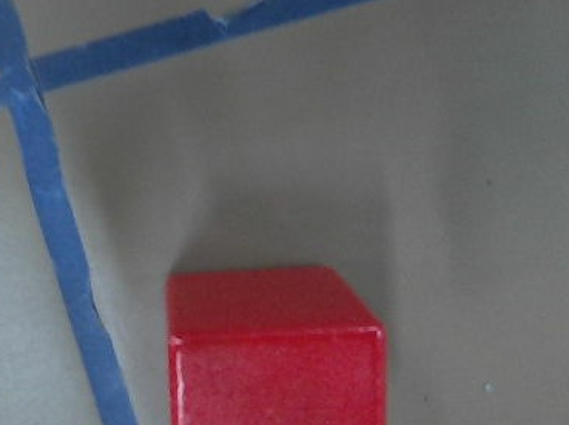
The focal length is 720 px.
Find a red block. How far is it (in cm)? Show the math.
Position in the image: (276, 394)
Edges: (169, 400), (386, 390)
Size in the image = √((386 − 169)² + (400 − 390)²) = 217 px
Actual size ≈ 4.9 cm
Depth = focal length × actual size ÷ size in the image = 720 × 4.9 ÷ 217 = 16.3 cm
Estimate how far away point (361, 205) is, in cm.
20.4
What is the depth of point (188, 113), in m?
0.20
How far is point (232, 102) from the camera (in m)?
0.20
